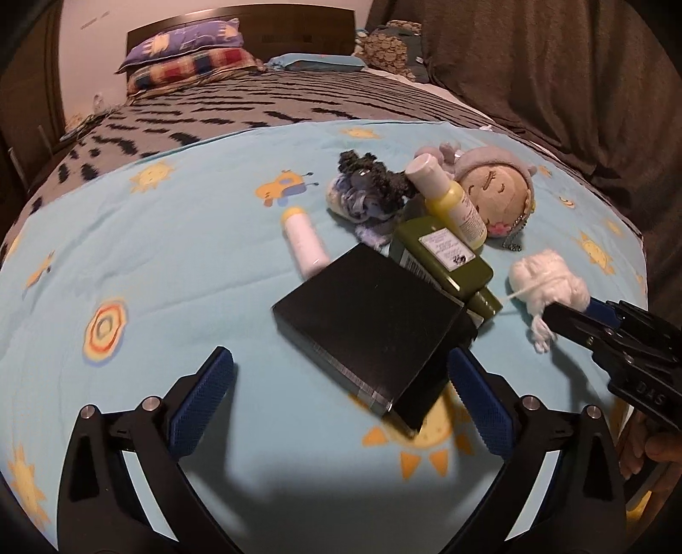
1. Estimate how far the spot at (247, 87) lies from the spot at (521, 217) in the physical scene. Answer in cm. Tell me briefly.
That's roughly 90.3 centimeters.
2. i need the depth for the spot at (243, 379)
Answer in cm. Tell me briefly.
The camera is 11.2 centimeters from the spot at (243, 379).
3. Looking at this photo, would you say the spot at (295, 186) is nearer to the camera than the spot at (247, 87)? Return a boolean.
True
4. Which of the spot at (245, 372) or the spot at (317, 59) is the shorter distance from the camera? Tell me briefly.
The spot at (245, 372) sits closer.
